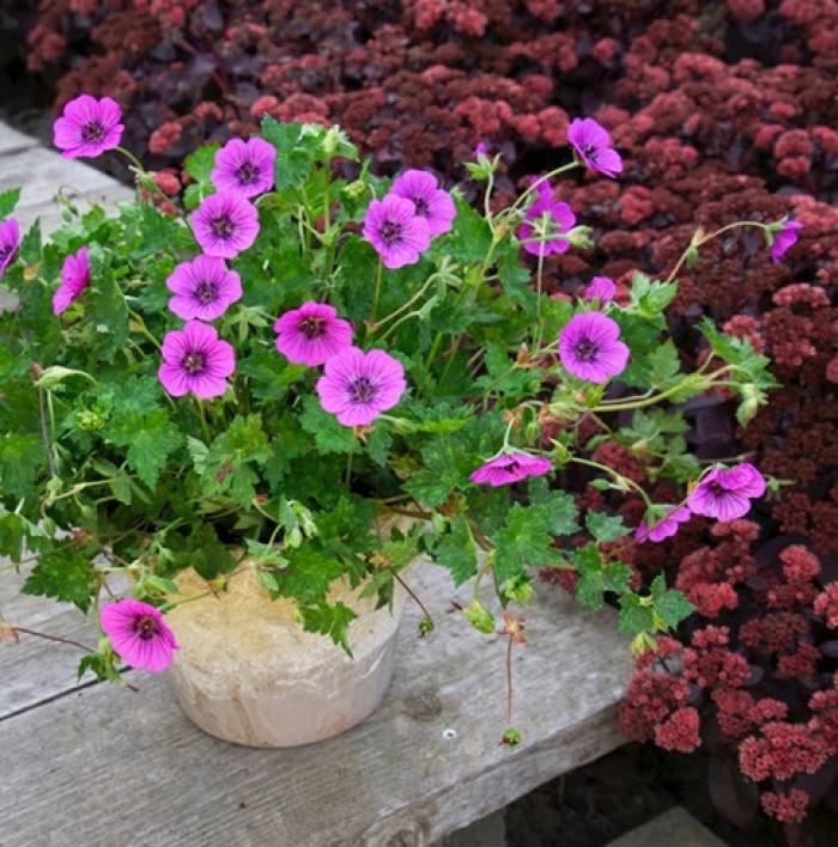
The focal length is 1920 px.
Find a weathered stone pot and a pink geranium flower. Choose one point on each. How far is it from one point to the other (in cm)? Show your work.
Weathered stone pot: pixel (277, 665), depth ≈ 146.9 cm
Pink geranium flower: pixel (360, 385), depth ≈ 126.3 cm
Gap in the image plane ≈ 22.2 cm
Depth gap = 146.9 − 126.3 = 20.6 cm
Distance = √(gap in the image plane² + depth gap²) = √(22.2² + 20.6²) = 30.3 cm
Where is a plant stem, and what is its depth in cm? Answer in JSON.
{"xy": [539, 291], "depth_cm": 140.7}
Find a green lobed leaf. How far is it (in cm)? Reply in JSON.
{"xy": [523, 542], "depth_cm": 131.2}
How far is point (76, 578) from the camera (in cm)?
133.9
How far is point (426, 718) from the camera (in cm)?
161.9
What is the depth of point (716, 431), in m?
1.847
